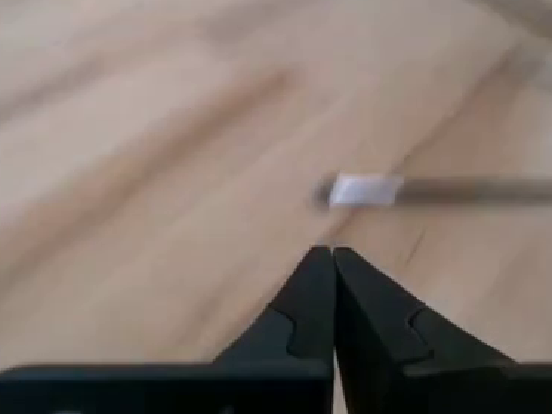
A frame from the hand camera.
### How far back from the lens is the surface at (524, 318)?
1) 40.6cm
2) 18.9cm
3) 12.9cm
4) 27.7cm
2

### What is the distance between the surface at (370, 175) and the surface at (378, 243), measured point to point?
1) 3.6cm
2) 1.8cm
3) 7.0cm
4) 0.9cm
1

### How far does the camera sit from the surface at (333, 283)?
1) 8.5cm
2) 3.3cm
3) 13.8cm
4) 5.3cm
1

